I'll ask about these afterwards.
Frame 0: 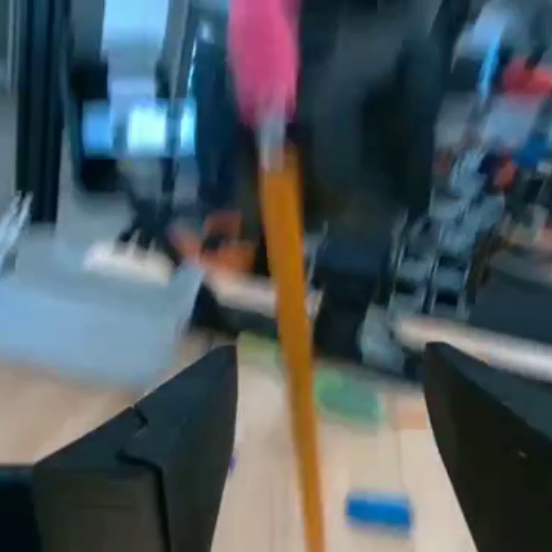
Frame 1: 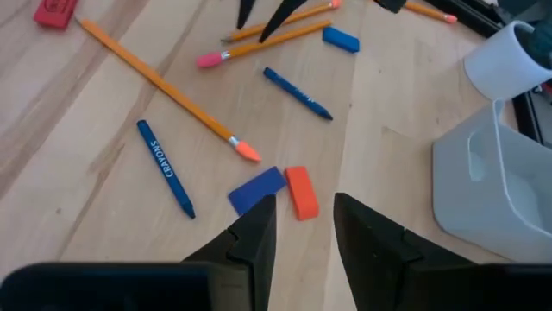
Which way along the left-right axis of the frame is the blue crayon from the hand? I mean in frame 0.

right

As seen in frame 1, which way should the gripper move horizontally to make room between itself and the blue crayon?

right

